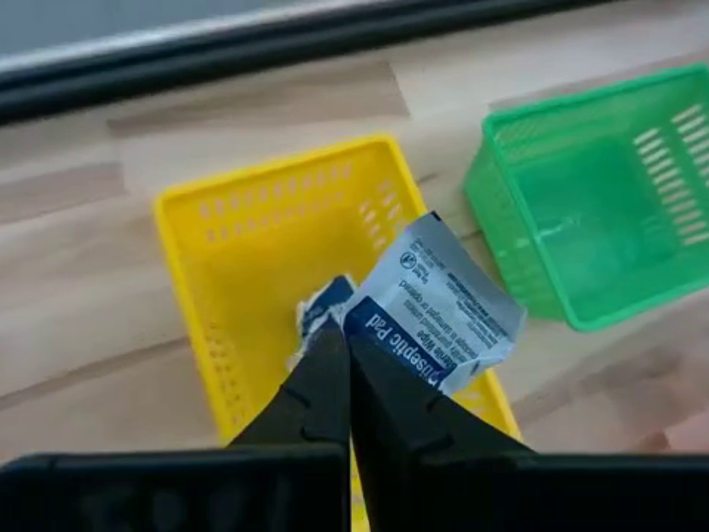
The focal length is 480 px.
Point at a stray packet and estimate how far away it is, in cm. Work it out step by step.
Location: (430, 309)
Endpoints: (379, 262), (485, 369)
Size in the image = sqrt((485 - 379)^2 + (369 - 262)^2) = 151 px
Physical size ≈ 3.6 cm
Depth = focal length * physical size / size in the image = 480 * 3.6 / 151 = 11.4 cm
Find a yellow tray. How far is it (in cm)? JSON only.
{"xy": [282, 223], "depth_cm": 25.6}
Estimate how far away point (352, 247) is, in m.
0.265
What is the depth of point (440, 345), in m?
0.113
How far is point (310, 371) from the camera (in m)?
0.083
